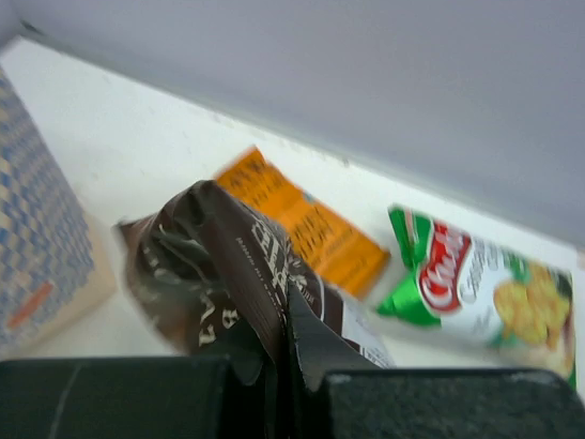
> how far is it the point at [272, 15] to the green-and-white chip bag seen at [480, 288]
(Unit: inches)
Roughly 17.7 in.
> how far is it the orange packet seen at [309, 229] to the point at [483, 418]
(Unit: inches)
Roughly 20.7 in.
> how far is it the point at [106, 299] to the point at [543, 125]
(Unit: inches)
Roughly 24.4 in.
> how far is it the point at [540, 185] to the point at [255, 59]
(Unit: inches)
Roughly 18.7 in.
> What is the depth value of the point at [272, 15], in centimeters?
Roughly 58.4 cm.
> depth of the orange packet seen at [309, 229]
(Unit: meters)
Roughly 0.558 m.
